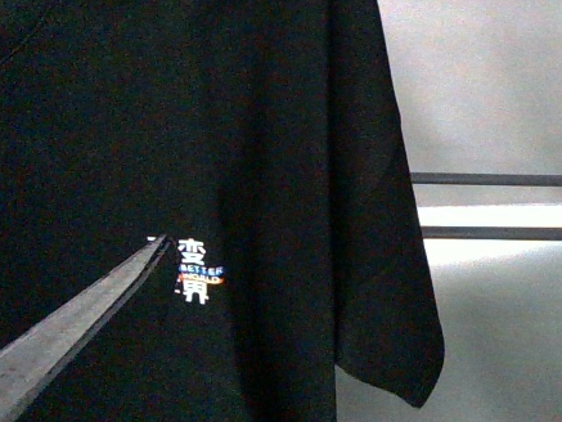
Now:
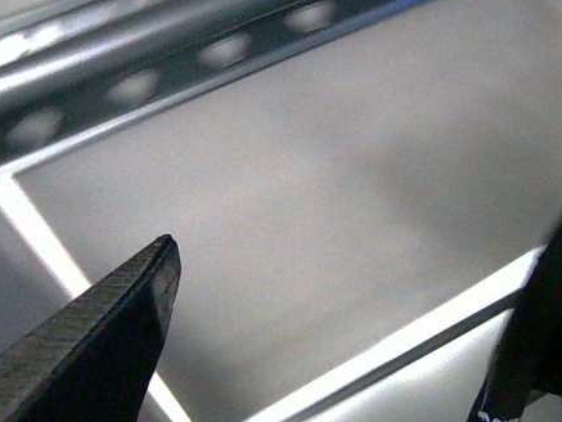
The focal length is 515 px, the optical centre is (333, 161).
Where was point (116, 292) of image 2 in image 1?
on the gripper
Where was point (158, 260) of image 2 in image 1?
on the gripper
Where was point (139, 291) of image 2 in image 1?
on the gripper
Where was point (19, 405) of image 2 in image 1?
on the gripper
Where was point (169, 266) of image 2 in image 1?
on the gripper
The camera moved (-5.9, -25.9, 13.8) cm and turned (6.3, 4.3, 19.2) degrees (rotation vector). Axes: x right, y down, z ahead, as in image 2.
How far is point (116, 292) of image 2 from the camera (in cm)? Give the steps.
Match in image 1: it moves with the camera, so can't triangulate
Depth by eye ≈ 7.9 cm
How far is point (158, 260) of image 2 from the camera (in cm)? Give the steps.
Match in image 1: it moves with the camera, so can't triangulate
Depth by eye ≈ 8.9 cm
